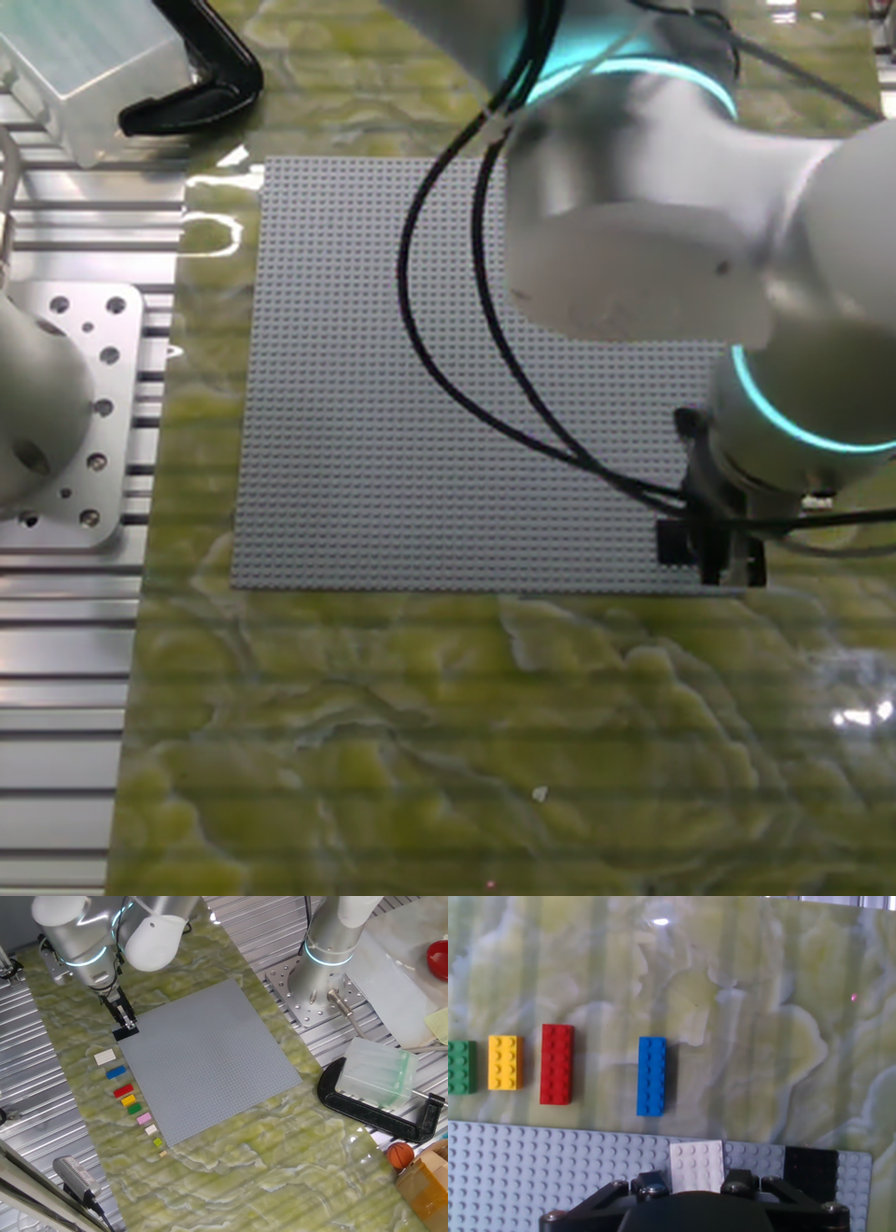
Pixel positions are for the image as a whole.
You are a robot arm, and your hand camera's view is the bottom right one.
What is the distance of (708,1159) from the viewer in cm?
24.6

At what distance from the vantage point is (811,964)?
0.846 feet

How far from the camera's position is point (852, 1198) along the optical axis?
0.850 feet

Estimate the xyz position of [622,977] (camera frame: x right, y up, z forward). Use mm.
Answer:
(-31, 54, 262)

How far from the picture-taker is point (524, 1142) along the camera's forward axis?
0.264 metres

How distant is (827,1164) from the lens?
0.838 ft

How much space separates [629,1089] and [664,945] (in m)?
0.092

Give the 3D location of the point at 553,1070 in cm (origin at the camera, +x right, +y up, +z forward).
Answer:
(-6.9, -0.4, 25.5)

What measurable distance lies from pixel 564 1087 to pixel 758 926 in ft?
0.503

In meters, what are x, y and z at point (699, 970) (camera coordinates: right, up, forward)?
(0.017, 0.058, 0.260)

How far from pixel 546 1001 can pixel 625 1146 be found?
0.101m

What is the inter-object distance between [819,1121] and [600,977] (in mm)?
163

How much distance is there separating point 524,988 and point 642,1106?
0.335 ft

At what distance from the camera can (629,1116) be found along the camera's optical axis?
26.4 cm

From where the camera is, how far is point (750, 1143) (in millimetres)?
260

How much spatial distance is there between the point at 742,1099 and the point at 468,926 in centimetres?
19.6

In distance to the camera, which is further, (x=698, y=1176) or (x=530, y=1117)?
(x=530, y=1117)

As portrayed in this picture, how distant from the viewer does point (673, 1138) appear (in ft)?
0.856

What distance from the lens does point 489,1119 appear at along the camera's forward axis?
0.266 m

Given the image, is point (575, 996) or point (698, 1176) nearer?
point (698, 1176)

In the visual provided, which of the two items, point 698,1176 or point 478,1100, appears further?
point 478,1100
